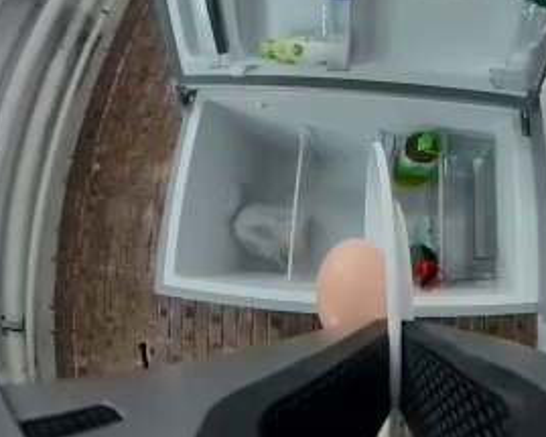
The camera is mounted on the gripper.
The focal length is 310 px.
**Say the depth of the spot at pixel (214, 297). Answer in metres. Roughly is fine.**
0.69 m.

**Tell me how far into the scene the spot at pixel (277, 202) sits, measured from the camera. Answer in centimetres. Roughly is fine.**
111 cm.

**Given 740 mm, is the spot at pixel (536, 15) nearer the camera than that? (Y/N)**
Y.

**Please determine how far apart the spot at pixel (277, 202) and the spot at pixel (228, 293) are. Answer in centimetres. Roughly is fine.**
50 cm.

